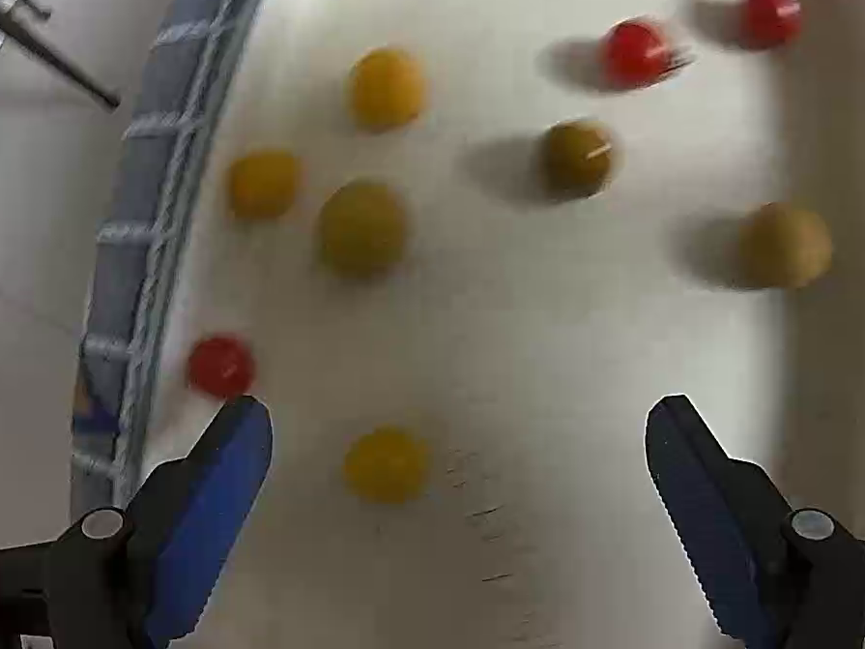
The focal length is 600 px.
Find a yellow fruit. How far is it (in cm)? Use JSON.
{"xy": [384, 82], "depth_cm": 17.0}
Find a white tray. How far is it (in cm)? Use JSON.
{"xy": [518, 624], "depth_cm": 14.2}
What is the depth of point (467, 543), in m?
0.151
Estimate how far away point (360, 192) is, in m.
0.161
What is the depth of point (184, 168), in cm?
19.8
